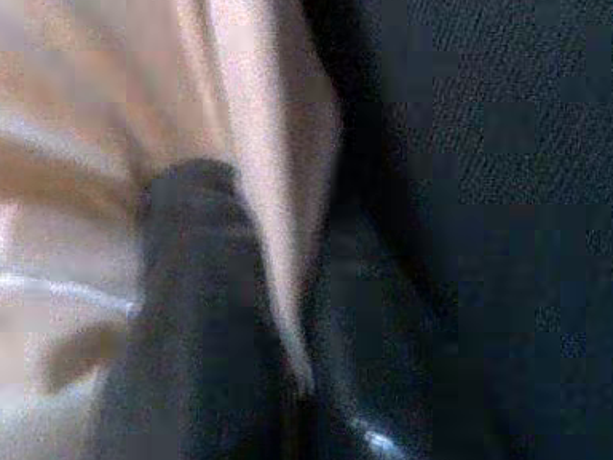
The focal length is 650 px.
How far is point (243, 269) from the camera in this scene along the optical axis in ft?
0.207

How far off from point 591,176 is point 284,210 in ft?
0.124

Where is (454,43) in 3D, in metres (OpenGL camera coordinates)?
(0.019, 0.024, -0.083)

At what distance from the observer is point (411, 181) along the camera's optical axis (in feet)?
0.291

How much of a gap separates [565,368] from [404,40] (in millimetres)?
48

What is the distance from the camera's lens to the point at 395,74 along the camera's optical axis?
3.28 inches

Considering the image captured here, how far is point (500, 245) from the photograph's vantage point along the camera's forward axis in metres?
0.086

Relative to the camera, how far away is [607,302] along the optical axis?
84 mm

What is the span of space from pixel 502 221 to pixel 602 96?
0.019m

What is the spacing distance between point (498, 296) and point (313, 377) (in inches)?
1.43

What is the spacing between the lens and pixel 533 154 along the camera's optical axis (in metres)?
0.081

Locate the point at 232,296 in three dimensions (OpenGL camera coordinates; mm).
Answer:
(-7, -6, -61)

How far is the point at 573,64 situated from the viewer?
0.253ft

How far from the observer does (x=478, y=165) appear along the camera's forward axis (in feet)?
0.277

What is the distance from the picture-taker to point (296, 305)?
2.58 inches

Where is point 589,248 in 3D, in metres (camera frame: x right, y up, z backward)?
(0.034, -0.002, -0.082)

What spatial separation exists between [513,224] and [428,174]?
0.040 feet
